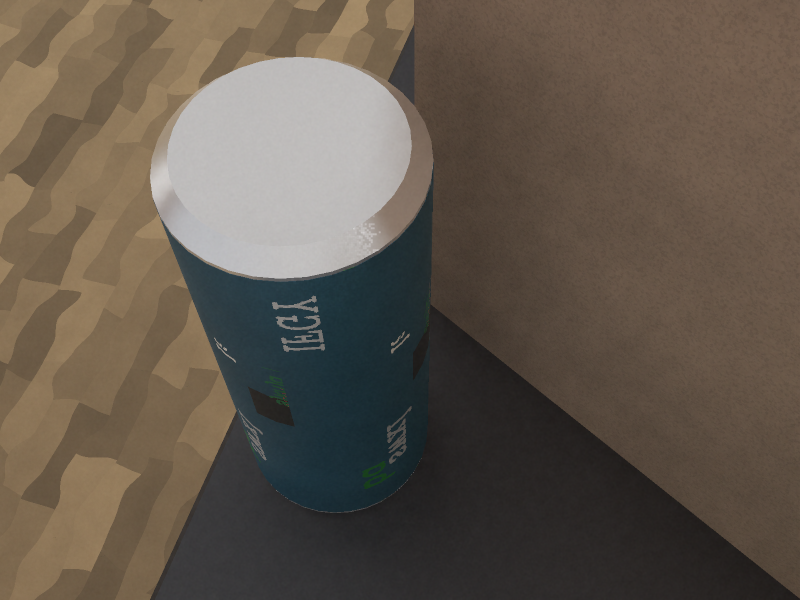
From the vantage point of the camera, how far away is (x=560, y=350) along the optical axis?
0.266 m

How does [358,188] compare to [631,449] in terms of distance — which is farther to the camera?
[631,449]

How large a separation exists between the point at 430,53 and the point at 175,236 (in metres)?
0.082

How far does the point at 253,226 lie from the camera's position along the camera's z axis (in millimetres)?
164

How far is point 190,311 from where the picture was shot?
1047 millimetres

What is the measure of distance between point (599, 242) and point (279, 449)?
0.094m

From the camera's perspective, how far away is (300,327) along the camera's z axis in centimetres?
17.7

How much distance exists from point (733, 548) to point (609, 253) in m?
0.106

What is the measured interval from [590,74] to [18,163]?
110.9 cm

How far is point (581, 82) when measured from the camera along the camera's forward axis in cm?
18.6

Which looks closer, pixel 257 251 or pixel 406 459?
pixel 257 251

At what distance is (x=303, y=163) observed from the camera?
6.72 inches

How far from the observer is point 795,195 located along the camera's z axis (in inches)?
6.49

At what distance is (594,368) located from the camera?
0.849 ft

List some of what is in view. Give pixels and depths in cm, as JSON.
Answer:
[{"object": "can", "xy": [309, 267], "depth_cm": 16.3}]

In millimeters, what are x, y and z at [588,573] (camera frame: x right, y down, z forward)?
(53, 77, 265)

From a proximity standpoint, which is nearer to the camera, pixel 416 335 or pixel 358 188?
pixel 358 188

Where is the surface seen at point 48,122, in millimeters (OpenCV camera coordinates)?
(-447, -225, 1195)
